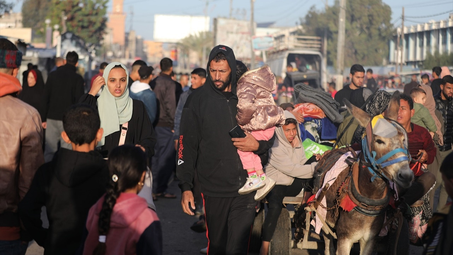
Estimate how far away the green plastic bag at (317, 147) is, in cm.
688.3
